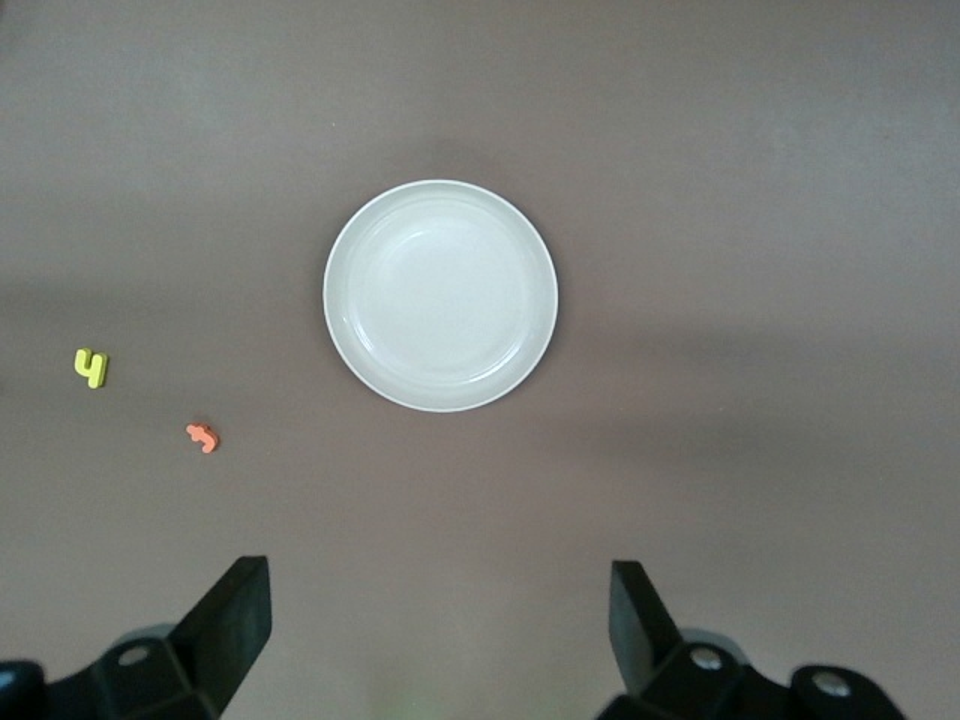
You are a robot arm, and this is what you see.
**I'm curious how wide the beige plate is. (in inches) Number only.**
7.9

